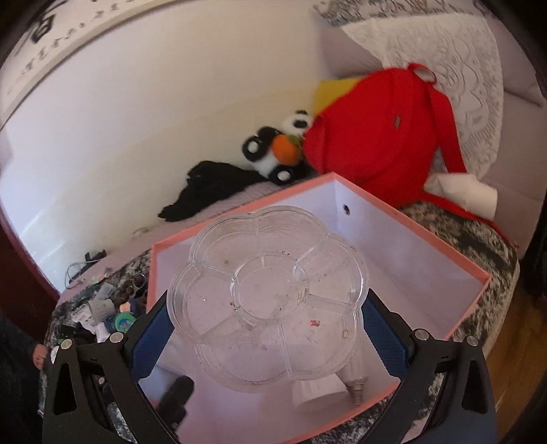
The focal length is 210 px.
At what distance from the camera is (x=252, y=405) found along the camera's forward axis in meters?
0.190

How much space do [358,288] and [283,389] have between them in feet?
0.636

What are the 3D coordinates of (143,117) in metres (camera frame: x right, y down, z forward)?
(-0.425, -0.388, 0.540)

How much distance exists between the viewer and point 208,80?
1.858ft

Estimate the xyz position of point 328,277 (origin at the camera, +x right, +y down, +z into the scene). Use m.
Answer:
(0.030, 0.023, 0.101)

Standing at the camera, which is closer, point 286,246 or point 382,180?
point 286,246

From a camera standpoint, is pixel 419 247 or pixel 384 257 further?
pixel 384 257

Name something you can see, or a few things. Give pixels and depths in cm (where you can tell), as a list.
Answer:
- clear flower-shaped divided tray (270, 294)
- red bag (376, 136): 41.0 cm
- panda plush (276, 150): 60.9 cm

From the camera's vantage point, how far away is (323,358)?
3.36 inches

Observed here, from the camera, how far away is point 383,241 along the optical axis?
0.928 feet

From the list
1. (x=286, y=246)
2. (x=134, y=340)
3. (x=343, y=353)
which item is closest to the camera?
(x=134, y=340)

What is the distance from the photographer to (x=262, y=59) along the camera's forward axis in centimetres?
58.7

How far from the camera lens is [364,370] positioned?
194 mm

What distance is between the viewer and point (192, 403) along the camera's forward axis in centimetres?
19.4

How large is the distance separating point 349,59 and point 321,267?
33.38 inches

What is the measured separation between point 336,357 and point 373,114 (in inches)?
20.82

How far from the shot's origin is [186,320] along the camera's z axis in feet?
0.302

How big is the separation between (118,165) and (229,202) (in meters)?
0.440
